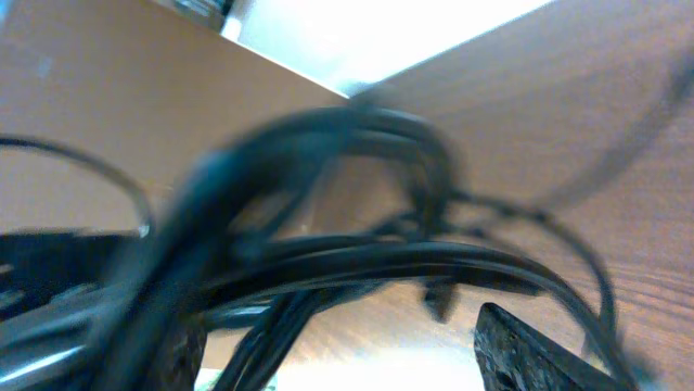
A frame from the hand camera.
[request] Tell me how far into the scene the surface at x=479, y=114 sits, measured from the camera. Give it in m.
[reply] 0.589m
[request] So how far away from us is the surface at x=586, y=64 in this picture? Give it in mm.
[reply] 452mm
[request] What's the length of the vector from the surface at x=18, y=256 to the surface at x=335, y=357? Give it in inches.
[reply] 26.4in
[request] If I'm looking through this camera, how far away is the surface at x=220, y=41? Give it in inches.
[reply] 36.0in
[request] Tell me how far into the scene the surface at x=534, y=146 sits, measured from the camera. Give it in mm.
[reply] 482mm
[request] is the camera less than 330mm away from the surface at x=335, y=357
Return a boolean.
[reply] False
